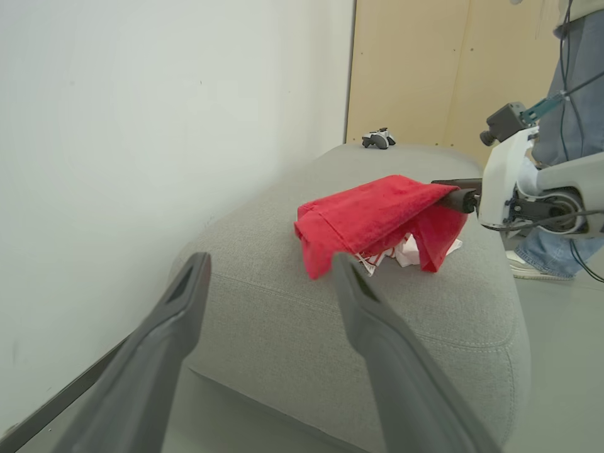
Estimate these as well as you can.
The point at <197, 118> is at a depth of 79.0 cm.
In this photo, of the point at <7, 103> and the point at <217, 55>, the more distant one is the point at <217, 55>.
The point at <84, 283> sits 59.2 cm from the camera.
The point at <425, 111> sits 195.7 cm from the camera.
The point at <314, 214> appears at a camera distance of 43.5 cm.
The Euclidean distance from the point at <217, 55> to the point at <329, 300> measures 72.8 cm.
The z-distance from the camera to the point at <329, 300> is 41.1 cm.
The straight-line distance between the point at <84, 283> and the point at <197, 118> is 48.6 cm.
